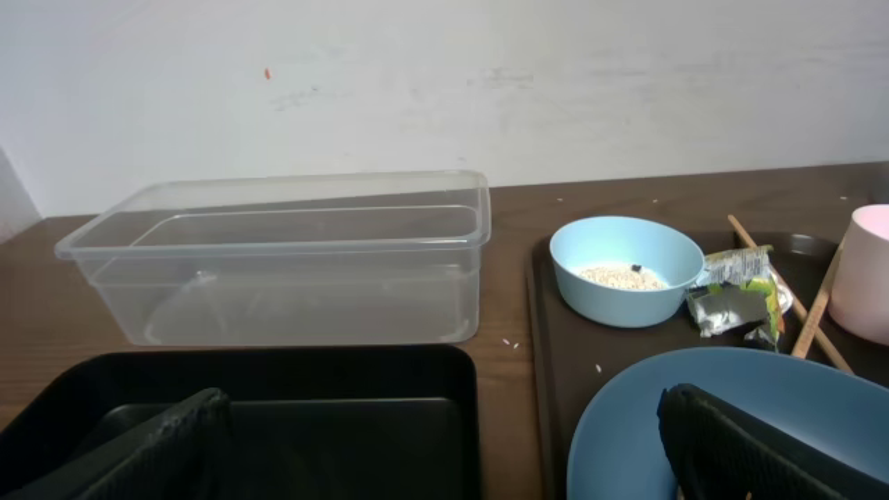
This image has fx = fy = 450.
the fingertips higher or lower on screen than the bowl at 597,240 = lower
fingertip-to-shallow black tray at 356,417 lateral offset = 6.0 centimetres left
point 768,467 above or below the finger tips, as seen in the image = below
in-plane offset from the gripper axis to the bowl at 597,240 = 14.0 centimetres right, then 10.4 centimetres down
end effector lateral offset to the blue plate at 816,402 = 20.6 centimetres right
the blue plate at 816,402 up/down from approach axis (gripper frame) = 11.3 centimetres down
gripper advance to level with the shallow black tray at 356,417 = 14.9 centimetres
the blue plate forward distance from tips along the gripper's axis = 11.6 centimetres
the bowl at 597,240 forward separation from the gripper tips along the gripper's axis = 30.9 centimetres
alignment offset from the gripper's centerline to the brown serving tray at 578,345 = 10.1 centimetres right, then 14.5 centimetres down
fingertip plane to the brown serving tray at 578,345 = 20.8 centimetres
